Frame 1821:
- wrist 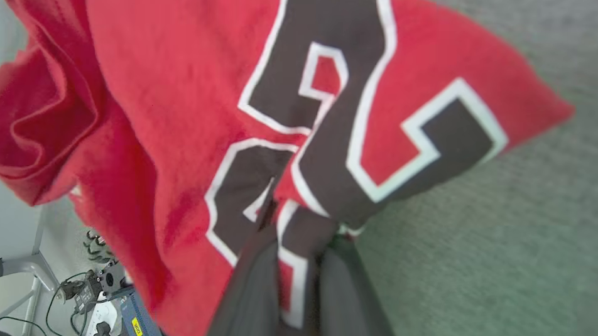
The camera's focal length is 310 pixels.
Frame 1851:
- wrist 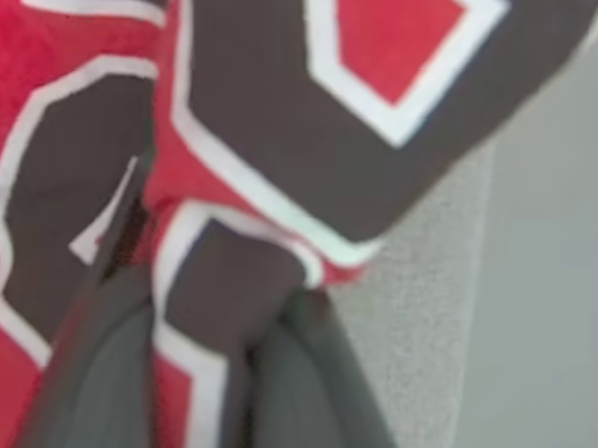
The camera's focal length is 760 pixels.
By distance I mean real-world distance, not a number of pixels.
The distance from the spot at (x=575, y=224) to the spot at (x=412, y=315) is 59.8 cm.
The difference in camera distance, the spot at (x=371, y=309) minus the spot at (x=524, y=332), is -53.4 cm.
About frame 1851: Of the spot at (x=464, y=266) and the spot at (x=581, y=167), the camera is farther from the spot at (x=581, y=167).
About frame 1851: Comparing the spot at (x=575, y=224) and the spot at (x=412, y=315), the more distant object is the spot at (x=575, y=224).
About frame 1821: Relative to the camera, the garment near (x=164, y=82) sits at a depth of 11.3 cm.
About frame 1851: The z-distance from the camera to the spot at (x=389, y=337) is 24.6 cm.
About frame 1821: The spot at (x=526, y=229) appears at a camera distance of 8.2 cm.
